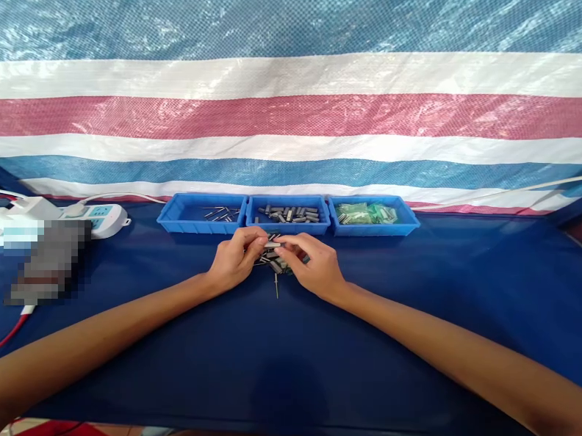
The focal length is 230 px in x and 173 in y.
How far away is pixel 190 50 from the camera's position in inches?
9.07

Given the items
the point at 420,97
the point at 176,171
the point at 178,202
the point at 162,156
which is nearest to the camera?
the point at 420,97

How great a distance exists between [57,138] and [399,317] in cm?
62.7

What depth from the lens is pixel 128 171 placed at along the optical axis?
396 mm

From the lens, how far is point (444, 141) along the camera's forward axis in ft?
1.13

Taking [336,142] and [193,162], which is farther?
[193,162]

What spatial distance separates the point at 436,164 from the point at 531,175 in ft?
0.61

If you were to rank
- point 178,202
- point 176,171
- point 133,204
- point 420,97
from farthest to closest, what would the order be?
point 133,204 → point 178,202 → point 176,171 → point 420,97

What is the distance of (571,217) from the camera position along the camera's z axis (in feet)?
1.61

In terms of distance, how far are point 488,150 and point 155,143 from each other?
1.688 feet

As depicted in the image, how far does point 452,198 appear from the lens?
1.541 ft

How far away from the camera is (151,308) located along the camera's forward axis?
0.29m

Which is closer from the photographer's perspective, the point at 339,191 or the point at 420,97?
the point at 420,97

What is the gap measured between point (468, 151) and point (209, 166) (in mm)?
425

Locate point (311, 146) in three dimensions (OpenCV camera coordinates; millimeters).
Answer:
(32, -150, 348)

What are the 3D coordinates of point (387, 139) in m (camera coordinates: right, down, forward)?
(0.148, -0.161, 0.346)

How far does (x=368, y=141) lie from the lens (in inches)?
13.86

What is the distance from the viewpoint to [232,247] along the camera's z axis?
0.996 feet

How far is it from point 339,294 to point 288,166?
10.46 inches

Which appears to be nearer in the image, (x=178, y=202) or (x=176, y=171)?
(x=176, y=171)

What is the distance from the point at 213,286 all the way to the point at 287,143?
11.59 inches

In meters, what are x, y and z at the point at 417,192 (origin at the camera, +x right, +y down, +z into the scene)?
(0.244, -0.067, 0.451)

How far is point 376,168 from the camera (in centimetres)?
39.9
